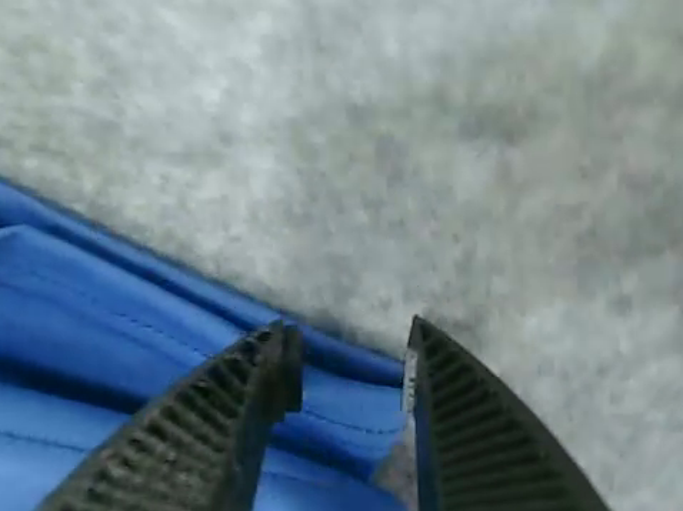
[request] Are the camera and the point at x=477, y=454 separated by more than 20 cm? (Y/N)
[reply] N
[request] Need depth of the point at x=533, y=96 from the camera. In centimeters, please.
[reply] 11.0 cm
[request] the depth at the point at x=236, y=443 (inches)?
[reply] 3.8 in
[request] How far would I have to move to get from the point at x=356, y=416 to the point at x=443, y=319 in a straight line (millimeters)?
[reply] 28 mm
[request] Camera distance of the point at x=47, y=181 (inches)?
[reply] 4.9 in
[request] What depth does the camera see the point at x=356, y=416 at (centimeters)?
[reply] 13.7 cm
